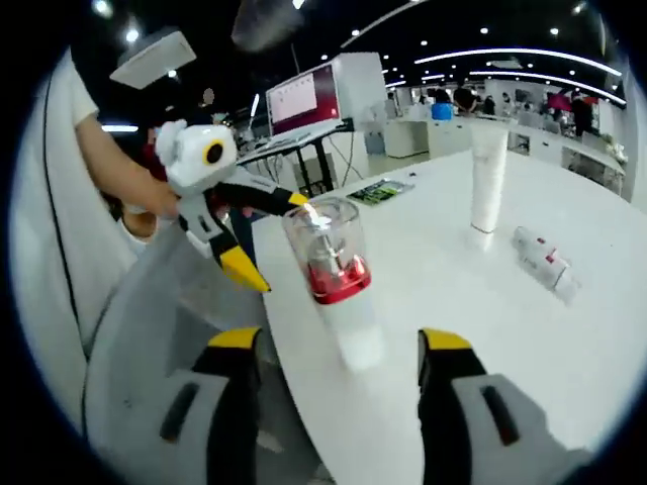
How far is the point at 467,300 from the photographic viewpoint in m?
0.22

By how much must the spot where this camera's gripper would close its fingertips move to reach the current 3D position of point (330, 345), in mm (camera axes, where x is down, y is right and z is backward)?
(67, -20, -89)

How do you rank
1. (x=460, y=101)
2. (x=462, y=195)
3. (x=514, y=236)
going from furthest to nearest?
(x=460, y=101)
(x=462, y=195)
(x=514, y=236)

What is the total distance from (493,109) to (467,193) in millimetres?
5563

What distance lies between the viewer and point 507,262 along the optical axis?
0.24m

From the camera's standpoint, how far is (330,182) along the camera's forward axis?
945mm

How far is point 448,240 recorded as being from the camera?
1.053ft

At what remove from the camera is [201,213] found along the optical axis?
0.18 m

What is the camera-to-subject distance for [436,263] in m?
0.29

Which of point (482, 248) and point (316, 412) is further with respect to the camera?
point (482, 248)

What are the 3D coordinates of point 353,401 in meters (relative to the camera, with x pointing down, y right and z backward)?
(0.155, 0.015, -0.154)

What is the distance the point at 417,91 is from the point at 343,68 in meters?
2.13

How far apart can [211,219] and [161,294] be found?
0.12 metres

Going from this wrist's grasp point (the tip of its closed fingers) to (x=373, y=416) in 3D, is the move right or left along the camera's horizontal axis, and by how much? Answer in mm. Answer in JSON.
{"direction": "right", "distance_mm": 21}

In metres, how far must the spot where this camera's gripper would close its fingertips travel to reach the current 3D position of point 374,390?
0.10

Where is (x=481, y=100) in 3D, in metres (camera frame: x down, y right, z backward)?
(-3.363, 3.550, -3.490)

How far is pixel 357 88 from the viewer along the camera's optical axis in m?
3.92

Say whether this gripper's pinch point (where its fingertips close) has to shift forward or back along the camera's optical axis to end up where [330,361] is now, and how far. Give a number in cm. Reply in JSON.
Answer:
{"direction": "forward", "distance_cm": 7.1}

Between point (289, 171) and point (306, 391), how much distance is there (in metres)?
1.92

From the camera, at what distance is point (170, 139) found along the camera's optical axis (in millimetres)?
143

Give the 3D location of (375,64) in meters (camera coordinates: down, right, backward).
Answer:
(-4.115, 0.901, -3.744)

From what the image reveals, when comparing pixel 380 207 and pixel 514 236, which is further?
pixel 380 207

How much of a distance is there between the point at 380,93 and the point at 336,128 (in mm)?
4730

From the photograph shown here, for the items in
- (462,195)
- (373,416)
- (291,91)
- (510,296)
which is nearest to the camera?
(373,416)

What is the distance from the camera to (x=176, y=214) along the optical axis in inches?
7.25

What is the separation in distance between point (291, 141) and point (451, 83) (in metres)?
5.93
